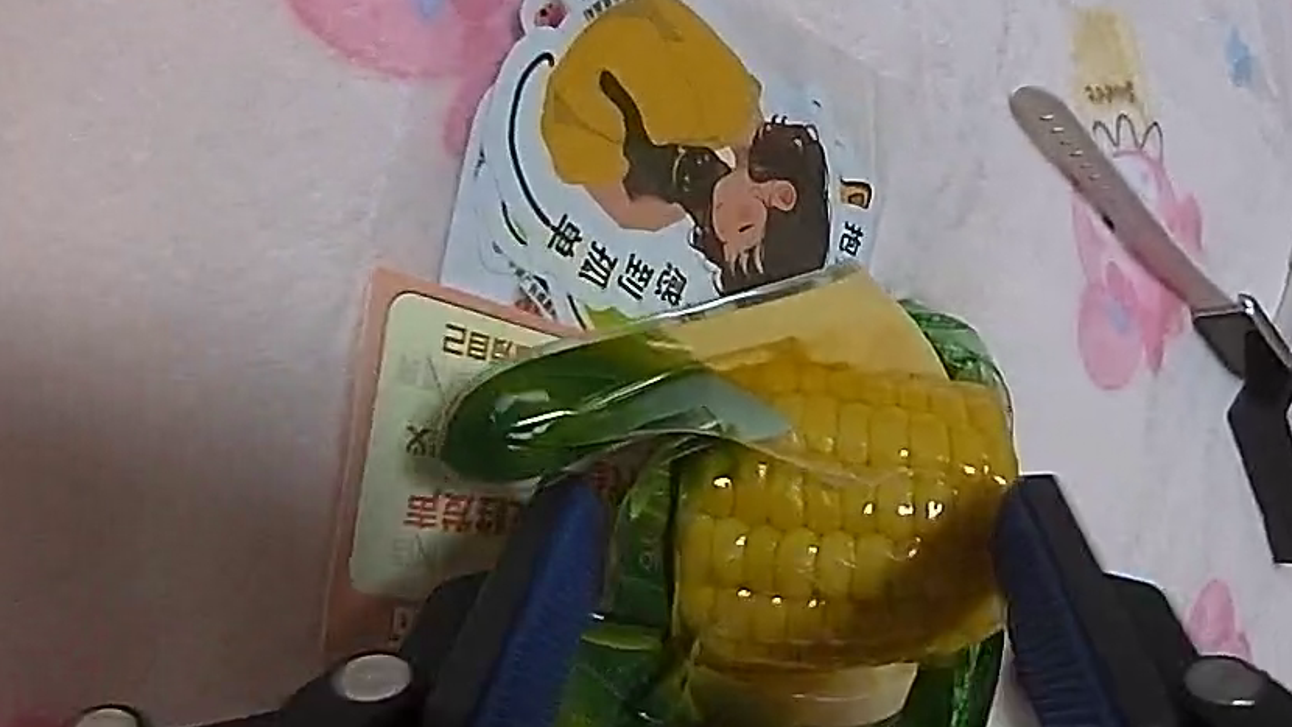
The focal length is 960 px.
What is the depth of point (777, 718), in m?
0.13
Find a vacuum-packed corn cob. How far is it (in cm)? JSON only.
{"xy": [841, 540], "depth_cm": 12.3}
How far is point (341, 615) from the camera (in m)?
0.11
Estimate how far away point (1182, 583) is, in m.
0.26
